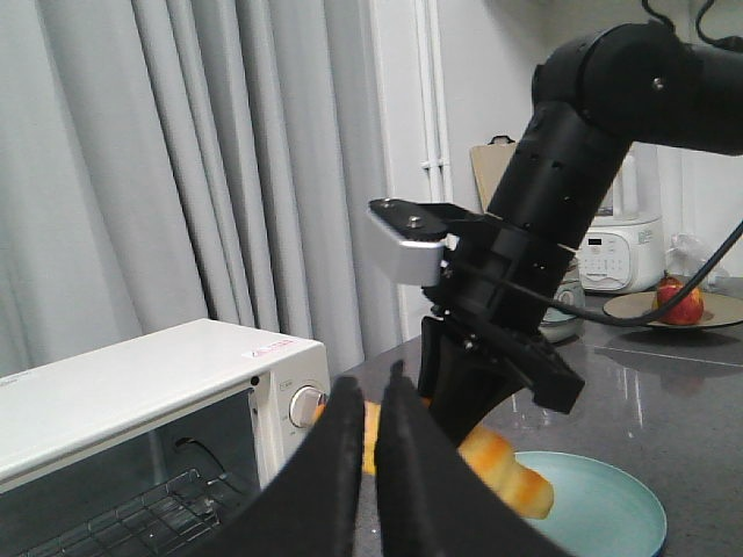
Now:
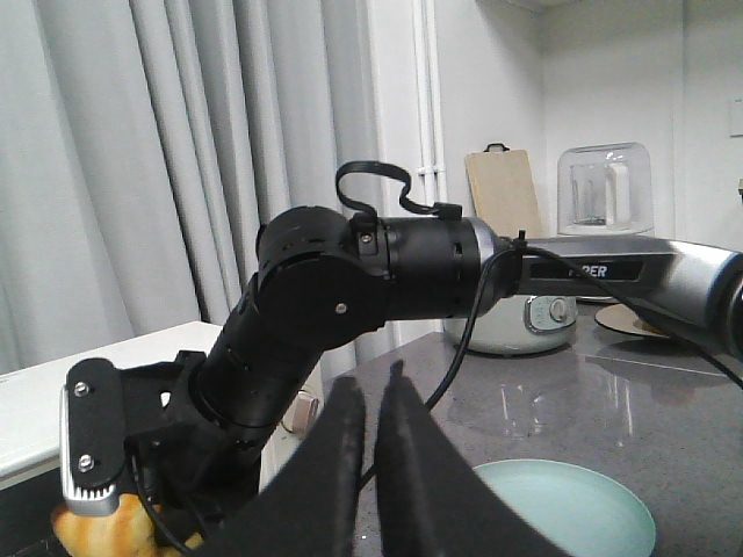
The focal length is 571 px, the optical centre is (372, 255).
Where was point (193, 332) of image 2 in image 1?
[201, 330]
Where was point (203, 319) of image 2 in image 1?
[211, 317]
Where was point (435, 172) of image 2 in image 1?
[440, 165]
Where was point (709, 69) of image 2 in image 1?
hidden
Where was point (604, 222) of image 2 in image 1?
[611, 212]
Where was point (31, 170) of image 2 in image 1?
[37, 169]
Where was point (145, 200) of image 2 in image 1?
[150, 197]
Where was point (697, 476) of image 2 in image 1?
[708, 466]
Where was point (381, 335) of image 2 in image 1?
[388, 331]
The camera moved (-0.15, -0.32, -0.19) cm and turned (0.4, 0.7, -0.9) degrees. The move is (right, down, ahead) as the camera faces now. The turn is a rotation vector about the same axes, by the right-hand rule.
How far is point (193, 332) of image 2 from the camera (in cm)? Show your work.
In image 1: (201, 330)
Lens distortion: small
Without the rotation = (201, 330) rotated by (-0.4, -0.7, 0.9) degrees = (192, 332)
Parallax in x = 192 - 193 = -1 px, too small to triangulate
Estimated depth ≈ 59.7 cm
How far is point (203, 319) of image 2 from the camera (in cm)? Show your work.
In image 1: (211, 317)
Lens distortion: small
Without the rotation = (211, 317) rotated by (-0.4, -0.7, 0.9) degrees = (202, 319)
Parallax in x = 202 - 203 = -1 px, too small to triangulate
Estimated depth ≈ 86.1 cm
